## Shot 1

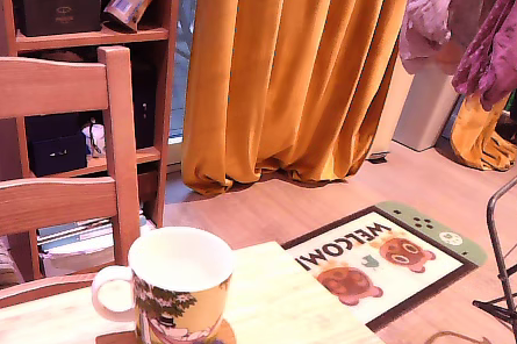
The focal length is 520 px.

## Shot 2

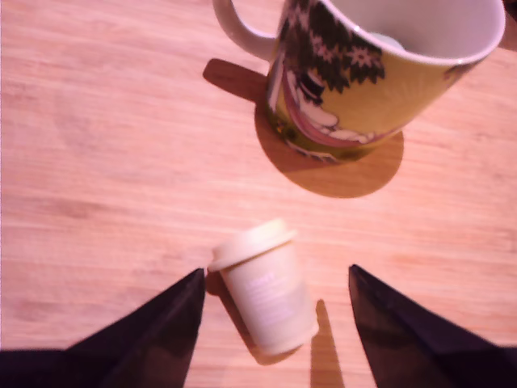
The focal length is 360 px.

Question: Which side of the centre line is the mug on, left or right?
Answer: right

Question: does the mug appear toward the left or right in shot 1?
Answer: left

